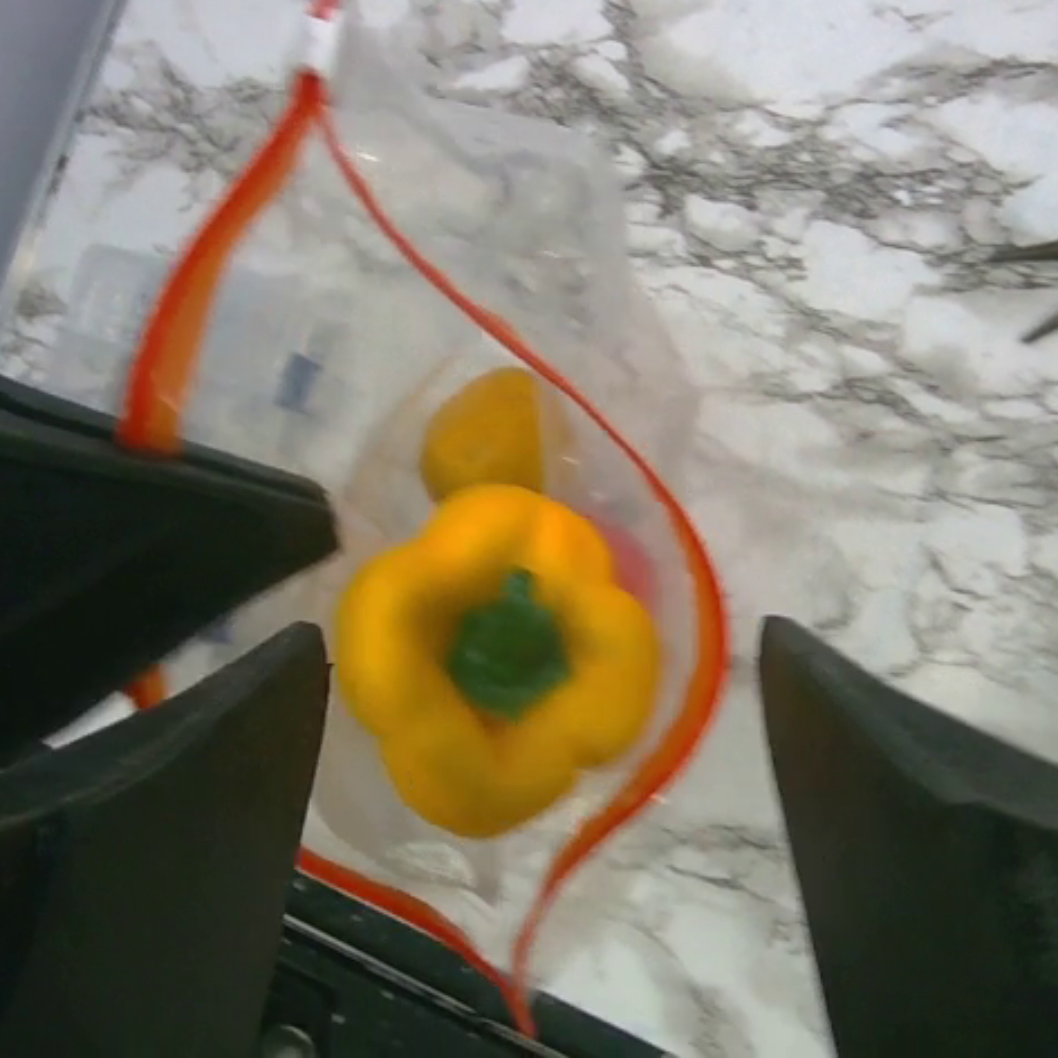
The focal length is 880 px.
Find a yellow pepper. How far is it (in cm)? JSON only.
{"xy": [494, 655], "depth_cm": 18.6}
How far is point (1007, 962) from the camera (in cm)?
6.4
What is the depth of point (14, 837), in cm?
6.6
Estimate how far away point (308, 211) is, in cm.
47.1
